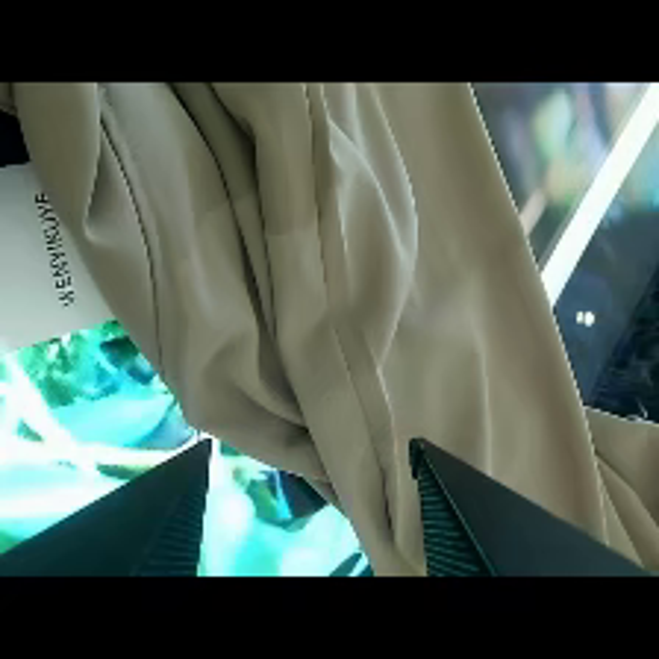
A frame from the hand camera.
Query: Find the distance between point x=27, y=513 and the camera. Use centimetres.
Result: 27.5 cm
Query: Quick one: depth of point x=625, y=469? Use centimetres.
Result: 44.9 cm
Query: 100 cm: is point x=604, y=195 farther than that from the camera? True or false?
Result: False
